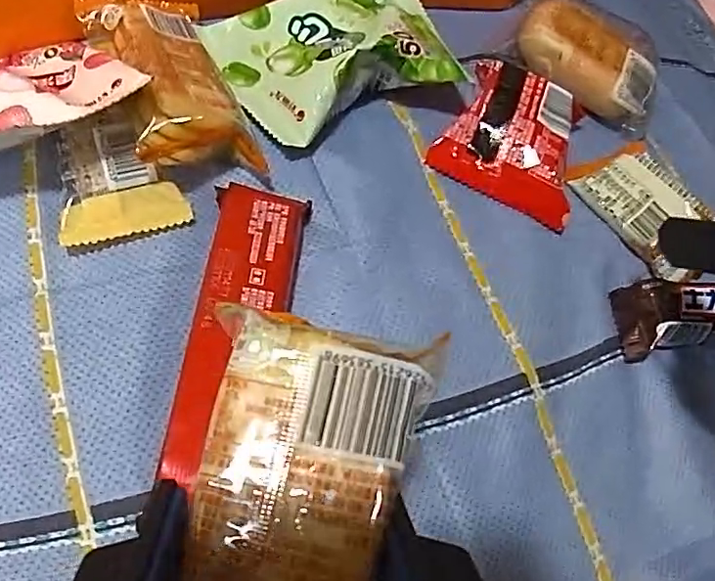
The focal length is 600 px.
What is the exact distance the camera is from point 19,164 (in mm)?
200

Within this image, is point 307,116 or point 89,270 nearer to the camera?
point 89,270

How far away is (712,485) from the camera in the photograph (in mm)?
207

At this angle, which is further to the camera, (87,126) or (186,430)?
(87,126)

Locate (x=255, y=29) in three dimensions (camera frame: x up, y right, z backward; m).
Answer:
(0.120, -0.043, -0.254)

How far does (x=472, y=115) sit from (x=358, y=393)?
0.580 feet

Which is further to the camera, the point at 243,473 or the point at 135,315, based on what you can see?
the point at 135,315

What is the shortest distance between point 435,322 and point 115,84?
13.9 centimetres

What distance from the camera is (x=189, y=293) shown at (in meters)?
0.192

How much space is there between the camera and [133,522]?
152mm

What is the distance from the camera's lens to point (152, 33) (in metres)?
0.211

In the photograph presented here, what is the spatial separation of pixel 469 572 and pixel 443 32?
0.945 ft

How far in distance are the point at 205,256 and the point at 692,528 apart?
0.691 ft

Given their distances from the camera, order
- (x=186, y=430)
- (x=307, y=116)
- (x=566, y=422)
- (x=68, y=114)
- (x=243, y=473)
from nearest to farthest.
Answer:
(x=243, y=473) < (x=186, y=430) < (x=68, y=114) < (x=566, y=422) < (x=307, y=116)

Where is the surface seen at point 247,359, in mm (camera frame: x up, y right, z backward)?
(-13, -21, -112)

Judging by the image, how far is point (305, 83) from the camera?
0.231m

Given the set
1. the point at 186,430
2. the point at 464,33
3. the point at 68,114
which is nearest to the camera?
the point at 186,430

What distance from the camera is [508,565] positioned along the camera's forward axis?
17.3cm

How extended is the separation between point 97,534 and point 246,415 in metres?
0.079

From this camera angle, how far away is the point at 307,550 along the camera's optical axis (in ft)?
0.325

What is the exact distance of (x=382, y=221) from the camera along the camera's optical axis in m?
0.228

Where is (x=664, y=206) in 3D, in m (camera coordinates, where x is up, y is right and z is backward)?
(0.041, 0.143, -0.251)

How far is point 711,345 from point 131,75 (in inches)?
10.28
